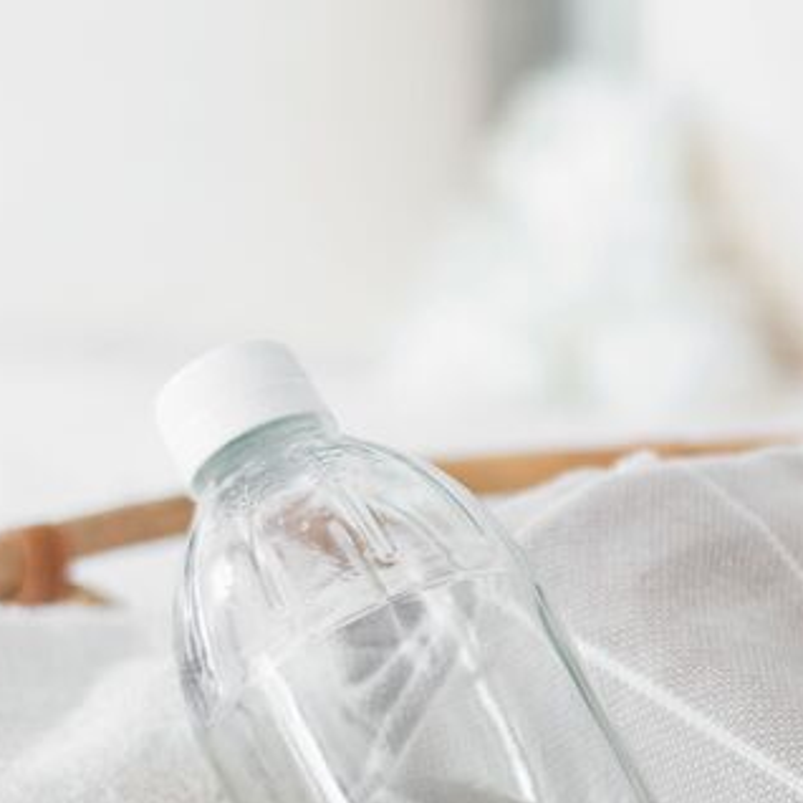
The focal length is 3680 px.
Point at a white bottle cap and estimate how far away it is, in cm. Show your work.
Location: (231, 400)
Edge pixels: (162, 433), (301, 364)
Span in the image = sqrt((301 - 162)^2 + (433 - 364)^2) = 155 px
Real span: about 2.8 cm
Depth = focal length * real span / span in the image = 3680 * 2.8 / 155 = 66.5 cm
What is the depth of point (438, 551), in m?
0.730
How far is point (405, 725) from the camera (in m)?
0.713
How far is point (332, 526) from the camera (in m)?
0.711
